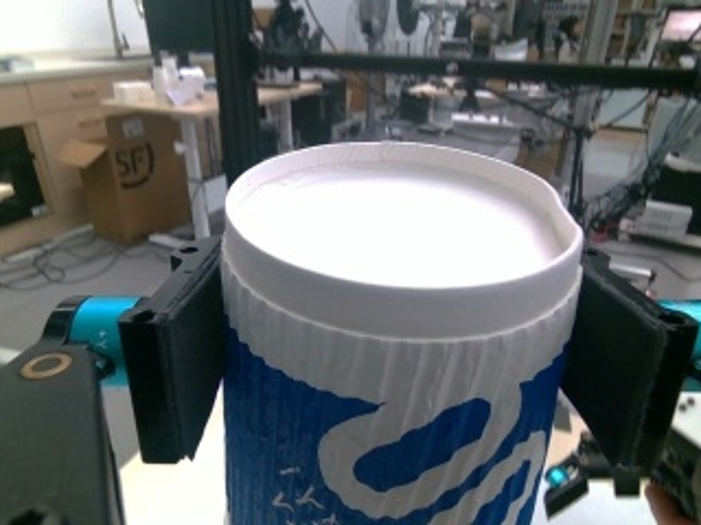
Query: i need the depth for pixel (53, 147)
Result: about 243.5cm
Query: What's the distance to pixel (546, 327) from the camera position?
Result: about 7.1cm
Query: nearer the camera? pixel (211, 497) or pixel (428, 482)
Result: pixel (428, 482)
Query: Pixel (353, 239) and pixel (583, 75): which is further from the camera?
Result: pixel (583, 75)
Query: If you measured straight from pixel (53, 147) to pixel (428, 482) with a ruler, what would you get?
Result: about 290.5cm
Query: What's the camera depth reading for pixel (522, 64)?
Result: about 93.8cm
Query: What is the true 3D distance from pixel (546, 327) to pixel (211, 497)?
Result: about 50.6cm
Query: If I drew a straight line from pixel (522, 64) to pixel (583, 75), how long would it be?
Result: about 11.4cm
